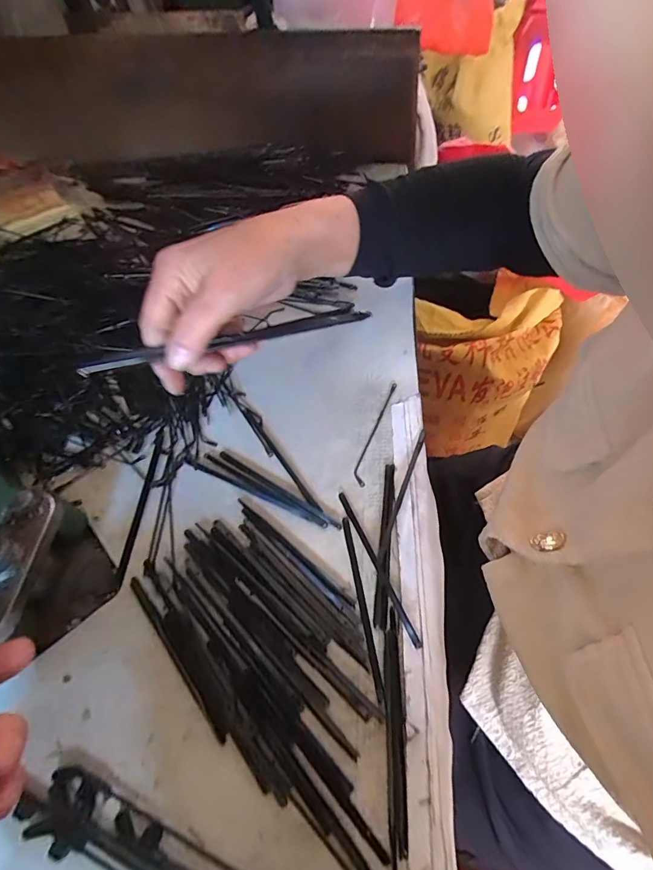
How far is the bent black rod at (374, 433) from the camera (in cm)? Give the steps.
Endpoints: (393, 382), (359, 486)
Real size ≈ 7.8 cm
Size in pixels = sqrt((393 - 359)^2 + (486 - 382)^2) = 109 px
Focal length ≈ 420 px
Depth = focal length * real size / size in pixels = 420 * 7.8 / 109 = 30.1 cm
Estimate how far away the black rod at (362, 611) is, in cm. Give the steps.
Endpoints: (346, 517), (382, 706)
Real size ≈ 10.7 cm
Size in pixels = sqrt((382 - 346)^2 + (706 - 517)^2) = 192 px
Depth = focal length * real size / size in pixels = 420 * 10.7 / 192 = 23.4 cm
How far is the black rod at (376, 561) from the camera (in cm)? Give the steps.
Endpoints: (340, 492), (419, 648)
Real size ≈ 10.1 cm
Size in pixels = sqrt((419 - 340)^2 + (648 - 492)^2) = 175 px
Depth = focal length * real size / size in pixels = 420 * 10.1 / 175 = 24.2 cm
